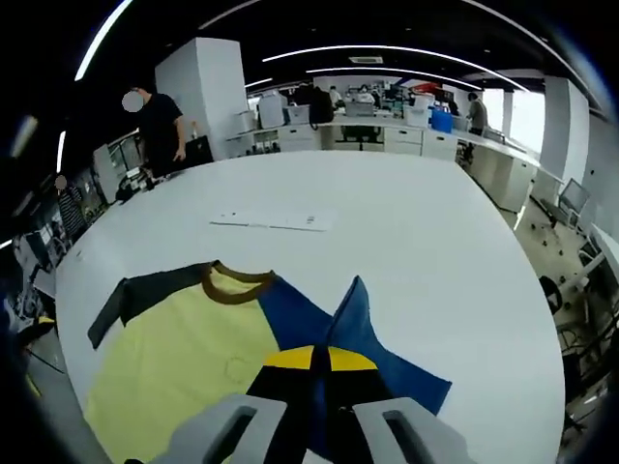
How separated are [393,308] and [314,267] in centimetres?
13.4

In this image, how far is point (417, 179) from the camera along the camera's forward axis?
55.5 centimetres

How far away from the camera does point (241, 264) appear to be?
33.7 cm

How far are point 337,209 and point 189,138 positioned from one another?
2.82 metres

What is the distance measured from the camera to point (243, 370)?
0.19 metres

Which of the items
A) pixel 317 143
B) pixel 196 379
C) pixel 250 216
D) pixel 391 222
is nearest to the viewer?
pixel 196 379

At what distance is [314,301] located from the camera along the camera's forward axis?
269mm

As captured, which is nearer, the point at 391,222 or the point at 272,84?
the point at 391,222

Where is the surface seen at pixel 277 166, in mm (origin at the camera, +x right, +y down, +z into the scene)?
(-154, -330, 741)

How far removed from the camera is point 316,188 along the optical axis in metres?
0.53

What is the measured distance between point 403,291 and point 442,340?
0.296ft

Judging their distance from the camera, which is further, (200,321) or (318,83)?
(318,83)

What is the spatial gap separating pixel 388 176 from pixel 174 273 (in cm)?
62.0

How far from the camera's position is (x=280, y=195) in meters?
0.53

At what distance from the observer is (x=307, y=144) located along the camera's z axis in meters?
2.04

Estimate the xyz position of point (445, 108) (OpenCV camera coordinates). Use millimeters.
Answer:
(2883, -3204, 3069)

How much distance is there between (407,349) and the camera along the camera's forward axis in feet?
0.66

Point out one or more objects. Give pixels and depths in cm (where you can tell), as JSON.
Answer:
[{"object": "standing person", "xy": [160, 121]}, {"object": "blue sleeve", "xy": [352, 313]}, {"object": "thin white strip", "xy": [274, 222], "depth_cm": 42.4}]
